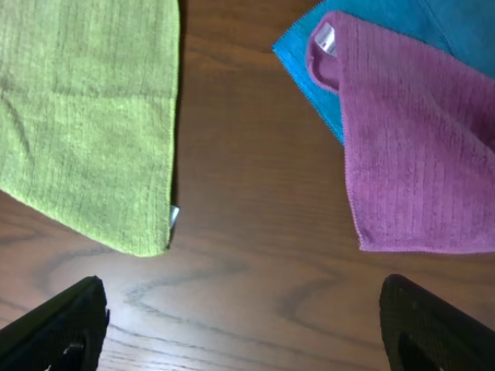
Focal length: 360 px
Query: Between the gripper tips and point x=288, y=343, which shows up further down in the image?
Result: point x=288, y=343
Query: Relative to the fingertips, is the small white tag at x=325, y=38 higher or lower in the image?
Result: higher
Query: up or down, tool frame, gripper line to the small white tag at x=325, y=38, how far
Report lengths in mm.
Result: up: 50
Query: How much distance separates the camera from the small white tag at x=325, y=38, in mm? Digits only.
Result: 310
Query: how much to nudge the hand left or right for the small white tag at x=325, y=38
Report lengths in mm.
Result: right: 74
